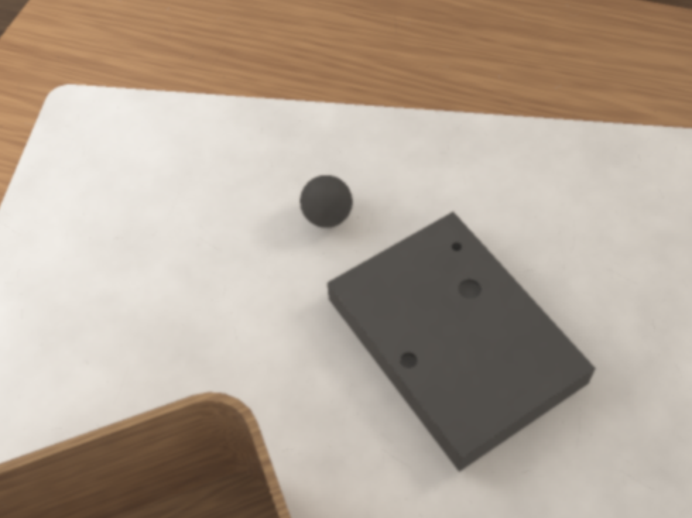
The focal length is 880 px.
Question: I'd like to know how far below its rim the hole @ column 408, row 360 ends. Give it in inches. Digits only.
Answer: 0.2

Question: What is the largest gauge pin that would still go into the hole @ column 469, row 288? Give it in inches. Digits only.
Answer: 0.6

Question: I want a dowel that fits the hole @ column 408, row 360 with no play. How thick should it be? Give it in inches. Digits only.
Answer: 0.5

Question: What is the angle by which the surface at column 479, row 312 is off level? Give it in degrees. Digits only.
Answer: 0

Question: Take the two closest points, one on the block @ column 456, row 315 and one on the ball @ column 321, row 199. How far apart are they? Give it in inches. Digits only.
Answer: 1.7

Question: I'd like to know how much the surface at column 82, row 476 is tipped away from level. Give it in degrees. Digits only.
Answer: 90

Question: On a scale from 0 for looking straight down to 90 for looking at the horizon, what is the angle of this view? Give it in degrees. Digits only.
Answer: 34

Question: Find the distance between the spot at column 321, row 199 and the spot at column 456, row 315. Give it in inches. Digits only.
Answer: 5.2

